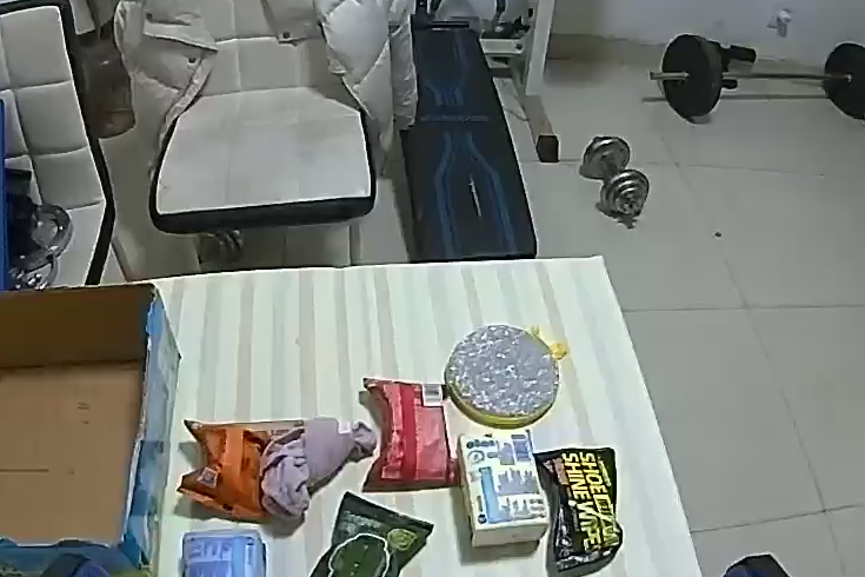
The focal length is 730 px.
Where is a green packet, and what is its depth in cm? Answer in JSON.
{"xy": [357, 572], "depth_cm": 54.4}
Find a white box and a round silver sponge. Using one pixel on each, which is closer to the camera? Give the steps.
White box: pixel (504, 490), depth ≈ 58.2 cm
Round silver sponge: pixel (504, 372), depth ≈ 68.7 cm
Comparison: 58.2 < 68.7
Closer to the camera: white box
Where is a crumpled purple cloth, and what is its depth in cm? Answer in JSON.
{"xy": [310, 461], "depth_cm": 60.0}
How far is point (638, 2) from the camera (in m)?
2.199
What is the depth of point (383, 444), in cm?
63.9
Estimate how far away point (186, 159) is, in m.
1.343
